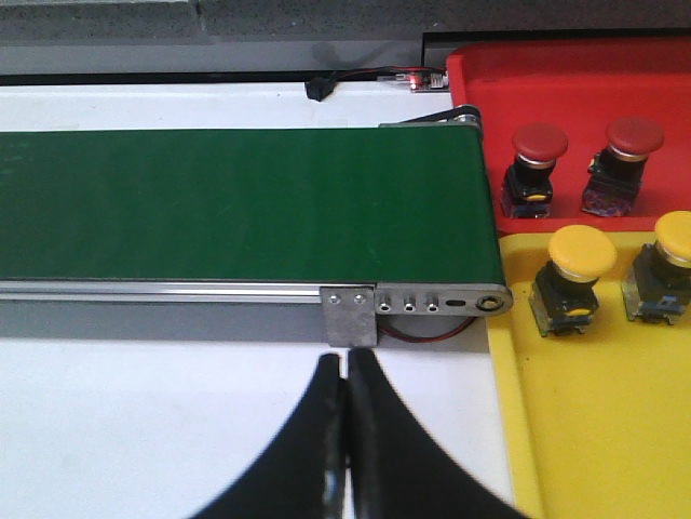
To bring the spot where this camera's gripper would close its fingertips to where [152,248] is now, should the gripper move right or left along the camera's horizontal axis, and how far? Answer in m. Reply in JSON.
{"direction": "left", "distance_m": 0.124}

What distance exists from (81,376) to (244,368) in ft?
0.355

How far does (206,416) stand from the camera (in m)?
0.334

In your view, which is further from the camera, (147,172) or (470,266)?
(147,172)

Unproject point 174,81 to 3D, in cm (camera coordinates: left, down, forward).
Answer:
(19.0, -18.1, 58.0)

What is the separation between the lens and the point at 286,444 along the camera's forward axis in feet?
0.255

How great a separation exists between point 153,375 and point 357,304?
0.149m

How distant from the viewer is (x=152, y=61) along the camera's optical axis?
57.2cm

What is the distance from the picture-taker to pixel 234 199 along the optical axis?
354 millimetres

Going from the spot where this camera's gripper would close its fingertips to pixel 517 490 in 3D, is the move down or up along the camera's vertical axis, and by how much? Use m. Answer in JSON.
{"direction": "down", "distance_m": 0.092}

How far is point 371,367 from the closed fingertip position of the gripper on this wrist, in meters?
0.017

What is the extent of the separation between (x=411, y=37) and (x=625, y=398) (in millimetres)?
373

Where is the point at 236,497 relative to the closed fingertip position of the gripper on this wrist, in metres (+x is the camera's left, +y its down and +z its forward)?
(0.014, -0.001, -0.052)

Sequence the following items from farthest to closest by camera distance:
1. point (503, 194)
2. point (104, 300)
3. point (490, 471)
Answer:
point (503, 194) → point (104, 300) → point (490, 471)

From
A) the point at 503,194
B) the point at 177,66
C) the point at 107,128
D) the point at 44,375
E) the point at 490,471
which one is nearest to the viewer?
the point at 490,471

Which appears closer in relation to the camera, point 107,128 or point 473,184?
point 473,184

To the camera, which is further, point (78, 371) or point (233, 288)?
point (78, 371)

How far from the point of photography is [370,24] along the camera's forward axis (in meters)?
0.511

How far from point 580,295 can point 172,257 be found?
0.249 metres

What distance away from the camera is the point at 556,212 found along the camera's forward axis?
1.379ft

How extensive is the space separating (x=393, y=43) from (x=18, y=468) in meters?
0.468

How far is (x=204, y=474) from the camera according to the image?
12.26 inches

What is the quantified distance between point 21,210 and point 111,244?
0.257ft

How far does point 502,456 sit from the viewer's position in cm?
30.7

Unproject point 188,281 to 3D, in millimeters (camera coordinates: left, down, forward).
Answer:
(97, 20, 318)

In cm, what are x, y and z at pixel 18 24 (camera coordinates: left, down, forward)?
(33.3, -22.6, 53.7)

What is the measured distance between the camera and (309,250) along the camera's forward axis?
324 millimetres
